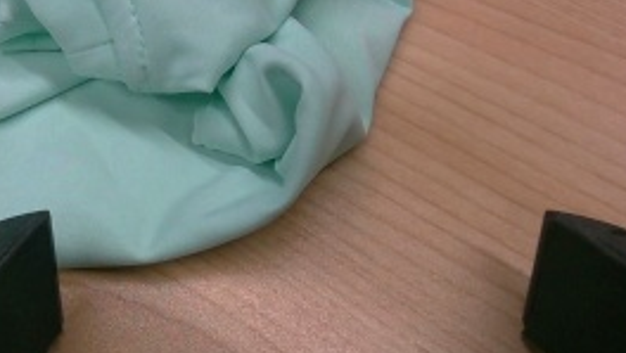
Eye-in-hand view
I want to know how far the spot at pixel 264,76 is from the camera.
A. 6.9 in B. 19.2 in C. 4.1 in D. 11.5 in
C
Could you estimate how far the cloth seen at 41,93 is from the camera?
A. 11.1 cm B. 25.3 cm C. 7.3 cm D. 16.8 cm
A
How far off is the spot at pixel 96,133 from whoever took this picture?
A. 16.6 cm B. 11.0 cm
B
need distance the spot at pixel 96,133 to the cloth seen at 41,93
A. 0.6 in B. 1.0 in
A
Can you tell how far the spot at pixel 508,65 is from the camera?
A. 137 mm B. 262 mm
A
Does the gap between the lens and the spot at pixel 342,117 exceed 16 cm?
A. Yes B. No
B
